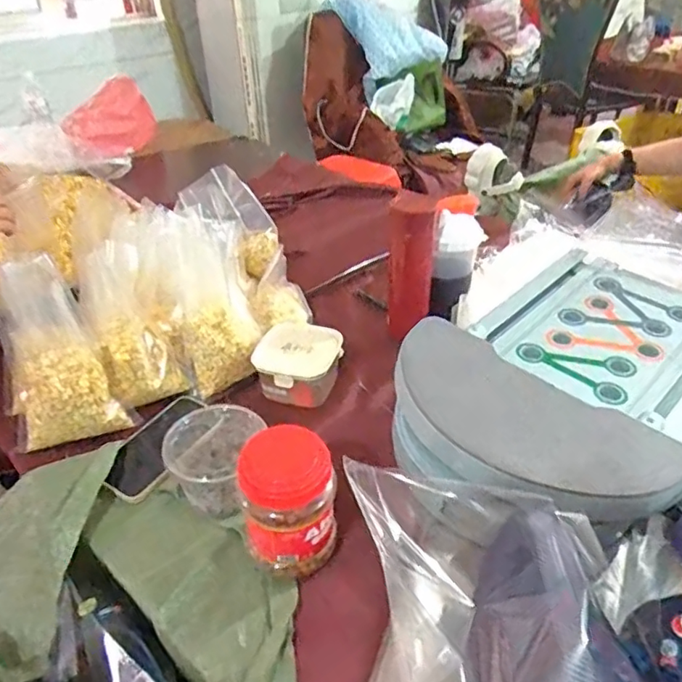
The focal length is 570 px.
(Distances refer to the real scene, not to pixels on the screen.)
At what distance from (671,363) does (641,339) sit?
0.05 meters

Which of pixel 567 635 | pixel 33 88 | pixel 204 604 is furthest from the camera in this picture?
pixel 33 88

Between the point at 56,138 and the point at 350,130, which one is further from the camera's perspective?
the point at 350,130

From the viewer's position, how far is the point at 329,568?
581 millimetres

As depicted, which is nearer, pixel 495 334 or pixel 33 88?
pixel 495 334

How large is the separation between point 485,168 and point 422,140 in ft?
2.96

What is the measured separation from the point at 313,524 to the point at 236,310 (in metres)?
0.35

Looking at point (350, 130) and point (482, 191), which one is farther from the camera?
point (350, 130)

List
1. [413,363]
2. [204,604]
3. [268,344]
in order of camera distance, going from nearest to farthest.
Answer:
[204,604]
[413,363]
[268,344]

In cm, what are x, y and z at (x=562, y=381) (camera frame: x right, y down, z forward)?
(26.8, 4.9, 68.9)

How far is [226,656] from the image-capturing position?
0.52m

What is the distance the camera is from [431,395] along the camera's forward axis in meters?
0.63

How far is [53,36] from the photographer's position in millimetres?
2373

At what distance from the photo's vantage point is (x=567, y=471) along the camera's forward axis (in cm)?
52.6

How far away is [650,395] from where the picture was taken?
670mm

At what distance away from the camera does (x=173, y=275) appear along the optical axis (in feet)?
2.59

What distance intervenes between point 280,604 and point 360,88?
1.82 m

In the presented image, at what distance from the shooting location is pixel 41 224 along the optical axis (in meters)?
0.94

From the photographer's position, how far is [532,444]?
0.56 m

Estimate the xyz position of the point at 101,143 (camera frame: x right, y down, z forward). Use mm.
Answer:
(-615, -507, 1465)

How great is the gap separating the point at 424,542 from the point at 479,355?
0.722 feet

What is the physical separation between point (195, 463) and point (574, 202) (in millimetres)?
1107

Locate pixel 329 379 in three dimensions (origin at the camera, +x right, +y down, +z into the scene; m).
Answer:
(-0.017, 0.053, 0.800)
